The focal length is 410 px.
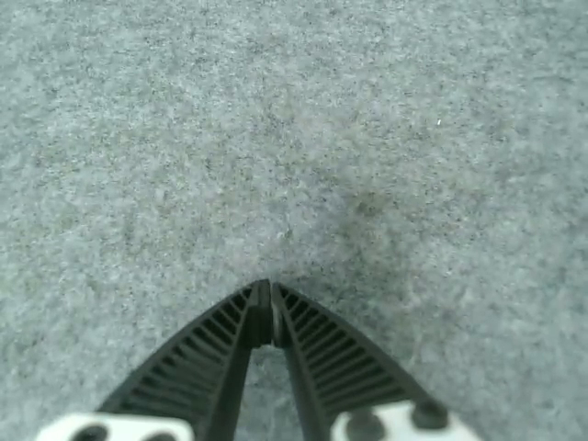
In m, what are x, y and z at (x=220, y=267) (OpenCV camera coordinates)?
(-0.029, 0.019, 0.169)

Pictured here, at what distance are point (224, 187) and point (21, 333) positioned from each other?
9.6 cm

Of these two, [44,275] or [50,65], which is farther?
[50,65]

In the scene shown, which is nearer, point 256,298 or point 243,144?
point 256,298

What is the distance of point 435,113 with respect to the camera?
207mm

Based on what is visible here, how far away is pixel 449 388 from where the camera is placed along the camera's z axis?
0.155m

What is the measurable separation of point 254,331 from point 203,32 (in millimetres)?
170

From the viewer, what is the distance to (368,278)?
6.70 inches

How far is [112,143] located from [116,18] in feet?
0.261

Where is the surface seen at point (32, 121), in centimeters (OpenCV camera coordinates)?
(-12.1, -4.6, 19.3)

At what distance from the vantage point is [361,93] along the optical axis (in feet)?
0.688

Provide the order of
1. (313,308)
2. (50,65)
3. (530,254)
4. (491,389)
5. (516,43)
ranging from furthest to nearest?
(516,43) > (50,65) > (530,254) > (491,389) > (313,308)

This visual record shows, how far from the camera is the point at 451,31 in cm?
23.0

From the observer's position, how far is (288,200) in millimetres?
183

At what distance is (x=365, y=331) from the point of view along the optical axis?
0.530 ft

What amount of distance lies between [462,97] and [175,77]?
146mm

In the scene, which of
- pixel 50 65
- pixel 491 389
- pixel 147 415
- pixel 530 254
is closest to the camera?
pixel 147 415

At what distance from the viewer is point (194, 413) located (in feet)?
0.264

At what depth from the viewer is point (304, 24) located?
0.227 metres

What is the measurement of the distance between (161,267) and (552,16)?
25.7 centimetres

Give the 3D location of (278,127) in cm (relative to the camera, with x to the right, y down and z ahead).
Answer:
(-0.7, -4.5, 19.9)

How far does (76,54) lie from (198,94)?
67mm

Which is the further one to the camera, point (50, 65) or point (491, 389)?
point (50, 65)
